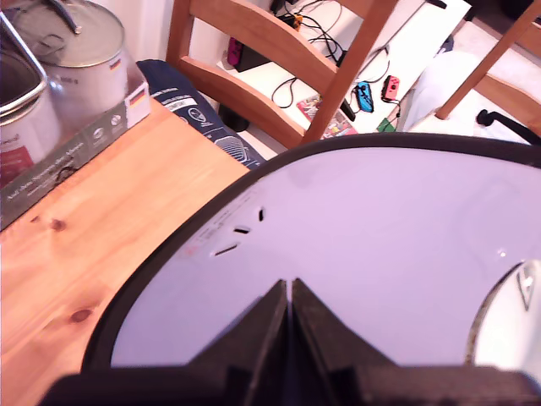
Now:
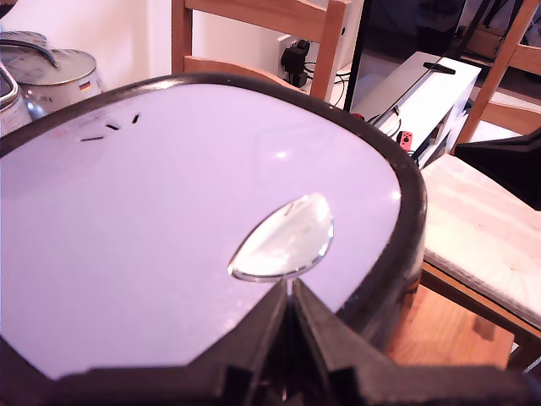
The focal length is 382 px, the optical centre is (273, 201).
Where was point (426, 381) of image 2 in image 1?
on the gripper
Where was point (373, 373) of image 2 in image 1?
on the gripper
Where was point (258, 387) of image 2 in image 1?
on the gripper
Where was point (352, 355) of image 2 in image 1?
on the gripper
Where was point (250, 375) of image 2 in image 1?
on the gripper
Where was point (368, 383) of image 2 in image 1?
on the gripper
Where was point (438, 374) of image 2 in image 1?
on the gripper
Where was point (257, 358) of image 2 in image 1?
on the gripper
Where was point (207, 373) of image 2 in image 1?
on the gripper
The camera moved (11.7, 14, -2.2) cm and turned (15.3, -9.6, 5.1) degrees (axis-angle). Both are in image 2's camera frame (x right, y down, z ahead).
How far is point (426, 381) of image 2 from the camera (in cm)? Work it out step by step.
In image 1: it moves with the camera, so can't triangulate
Depth: about 5.4 cm
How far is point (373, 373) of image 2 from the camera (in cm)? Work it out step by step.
In image 1: it moves with the camera, so can't triangulate
Depth: about 5.6 cm
